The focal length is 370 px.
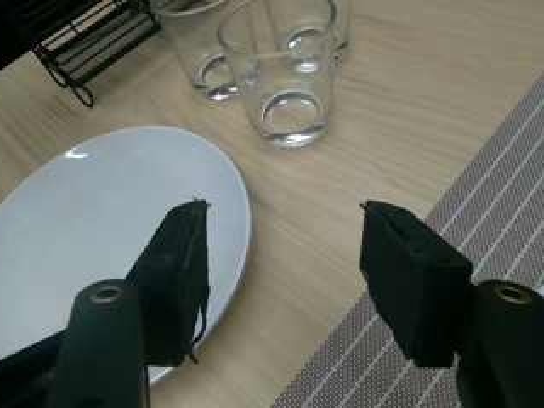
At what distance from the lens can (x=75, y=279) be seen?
24.0cm

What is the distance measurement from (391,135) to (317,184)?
0.067 m

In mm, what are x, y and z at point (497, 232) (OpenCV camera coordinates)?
(128, 16, 216)

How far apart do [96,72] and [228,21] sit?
0.163m

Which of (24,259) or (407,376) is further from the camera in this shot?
(24,259)

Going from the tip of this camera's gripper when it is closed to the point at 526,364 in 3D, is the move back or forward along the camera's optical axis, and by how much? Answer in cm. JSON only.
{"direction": "back", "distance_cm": 5.8}

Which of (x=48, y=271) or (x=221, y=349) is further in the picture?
(x=48, y=271)

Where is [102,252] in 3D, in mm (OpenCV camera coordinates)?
(-118, 34, 250)

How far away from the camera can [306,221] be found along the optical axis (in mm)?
241

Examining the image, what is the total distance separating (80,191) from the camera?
0.917ft

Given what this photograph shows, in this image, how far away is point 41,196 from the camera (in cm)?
27.5

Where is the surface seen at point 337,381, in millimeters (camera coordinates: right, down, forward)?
(33, 90, 187)

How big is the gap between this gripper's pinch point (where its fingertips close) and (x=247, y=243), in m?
0.102

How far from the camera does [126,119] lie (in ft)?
1.095

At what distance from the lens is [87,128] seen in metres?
0.338

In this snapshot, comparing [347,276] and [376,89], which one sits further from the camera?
[376,89]

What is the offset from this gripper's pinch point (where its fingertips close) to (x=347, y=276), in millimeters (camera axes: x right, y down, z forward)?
(41, 34, 104)

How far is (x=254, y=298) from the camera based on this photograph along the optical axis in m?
0.218

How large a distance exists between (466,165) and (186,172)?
0.624 feet

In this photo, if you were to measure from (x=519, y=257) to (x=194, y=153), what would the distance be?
0.211 metres

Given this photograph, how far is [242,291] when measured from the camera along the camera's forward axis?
22.2 centimetres

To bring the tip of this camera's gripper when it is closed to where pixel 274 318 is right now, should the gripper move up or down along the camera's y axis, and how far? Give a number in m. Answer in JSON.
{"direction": "down", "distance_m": 0.057}

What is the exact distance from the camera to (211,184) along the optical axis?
25.3 centimetres

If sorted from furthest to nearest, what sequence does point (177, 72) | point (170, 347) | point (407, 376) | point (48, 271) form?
1. point (177, 72)
2. point (48, 271)
3. point (407, 376)
4. point (170, 347)

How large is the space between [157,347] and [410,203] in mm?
203

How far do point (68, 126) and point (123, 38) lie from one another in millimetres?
103

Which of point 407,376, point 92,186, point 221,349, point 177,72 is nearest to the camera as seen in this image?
point 407,376
